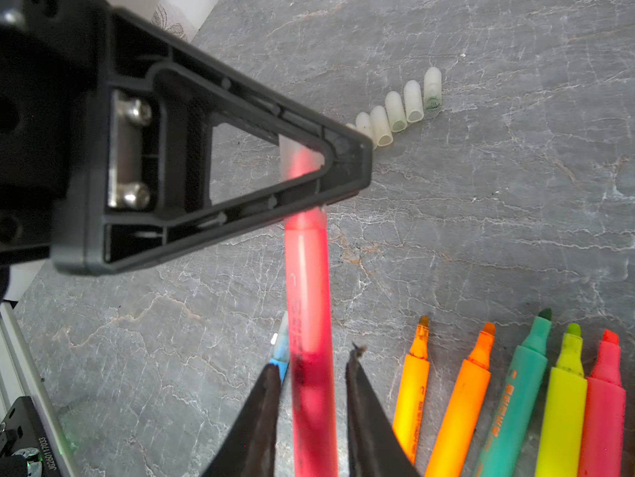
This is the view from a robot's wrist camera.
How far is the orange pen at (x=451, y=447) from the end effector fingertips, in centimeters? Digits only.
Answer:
12.5
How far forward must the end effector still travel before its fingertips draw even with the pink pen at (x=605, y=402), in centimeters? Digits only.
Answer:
2.3
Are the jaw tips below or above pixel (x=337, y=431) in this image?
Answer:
above
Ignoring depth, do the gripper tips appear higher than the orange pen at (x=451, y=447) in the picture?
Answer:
yes
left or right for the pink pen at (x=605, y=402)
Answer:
right
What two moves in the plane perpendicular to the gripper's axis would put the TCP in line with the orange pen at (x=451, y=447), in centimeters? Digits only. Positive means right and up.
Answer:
[8.1, -9.1]
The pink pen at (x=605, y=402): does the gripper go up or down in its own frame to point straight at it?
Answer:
down
